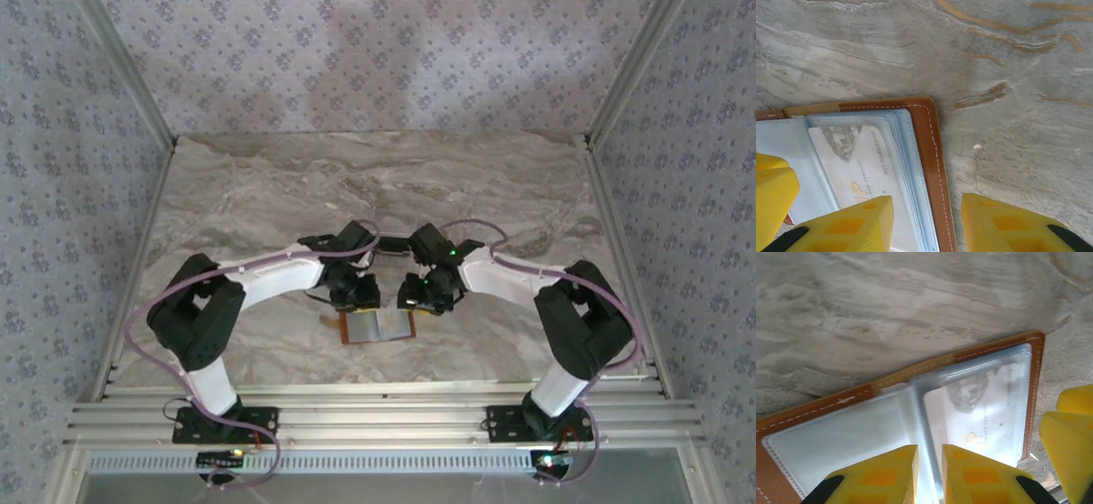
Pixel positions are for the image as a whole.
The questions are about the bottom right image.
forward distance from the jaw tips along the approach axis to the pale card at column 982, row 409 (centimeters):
3
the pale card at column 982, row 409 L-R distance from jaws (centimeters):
right 3
